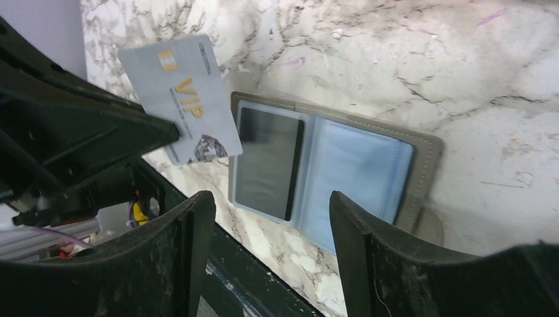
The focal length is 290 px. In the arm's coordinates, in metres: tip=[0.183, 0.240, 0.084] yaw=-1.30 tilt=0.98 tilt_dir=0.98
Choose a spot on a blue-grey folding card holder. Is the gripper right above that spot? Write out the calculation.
Blue-grey folding card holder: at (319, 151)
Where the gripper would land: (338, 174)
Gap right in the picture ≈ -0.016 m
Gap up in the picture ≈ 0.015 m
Picture right, in the arm's axes = (cos(yaw), sin(yaw)) = (cos(-1.30), sin(-1.30)) = (0.267, -0.964)
Picture up, in the arm's axes = (-sin(yaw), cos(yaw)) = (0.964, 0.267)
Move = gap right × picture right + gap up × picture up = -0.016 × (0.267, -0.964) + 0.015 × (0.964, 0.267) = (0.010, 0.019) m
New position = tip + move = (0.183, 0.240) + (0.010, 0.019) = (0.193, 0.259) m
Length of the move = √(0.010² + 0.019²) = 0.021 m
Lined up (within 0.02 m)? 0.021 ≥ 0.02, so no
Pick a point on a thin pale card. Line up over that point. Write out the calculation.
Thin pale card: at (171, 69)
Where the gripper would land: (338, 174)
Gap right in the picture ≈ -0.065 m
Gap up in the picture ≈ 0.068 m
Picture right, in the arm's axes = (cos(yaw), sin(yaw)) = (cos(-1.30), sin(-1.30)) = (0.267, -0.964)
Picture up, in the arm's axes = (-sin(yaw), cos(yaw)) = (0.964, 0.267)
Move = gap right × picture right + gap up × picture up = -0.065 × (0.267, -0.964) + 0.068 × (0.964, 0.267) = (0.048, 0.081) m
New position = tip + move = (0.183, 0.240) + (0.048, 0.081) = (0.231, 0.321) m
Length of the move = √(0.048² + 0.081²) = 0.094 m
Lined up before the move (within 0.02 m)? 0.094 ≥ 0.02, so no
